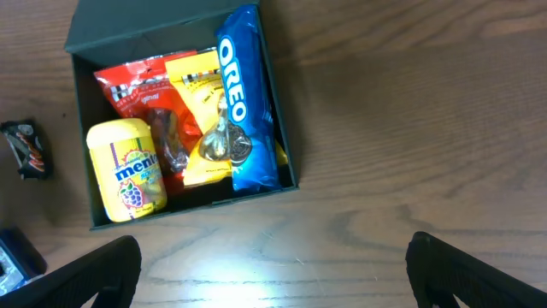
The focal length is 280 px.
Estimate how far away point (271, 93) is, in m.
0.29
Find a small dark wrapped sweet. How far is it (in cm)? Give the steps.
Location: (26, 148)
Opposite edges: (15, 120), (42, 179)
Size in pixels = √((42 - 15)² + (179 - 120)²) = 65 px
Physical size ≈ 8.0 cm
Distance from the camera = focal length · physical size / size in pixels = 280 · 8.0 / 65 = 34.5 cm
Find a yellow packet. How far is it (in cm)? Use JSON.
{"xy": [201, 85], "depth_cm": 29.5}
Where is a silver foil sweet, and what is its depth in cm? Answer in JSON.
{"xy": [224, 141], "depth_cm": 28.0}
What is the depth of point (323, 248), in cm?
31.2
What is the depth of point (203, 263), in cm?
32.1
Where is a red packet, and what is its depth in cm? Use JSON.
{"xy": [138, 85], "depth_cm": 30.5}
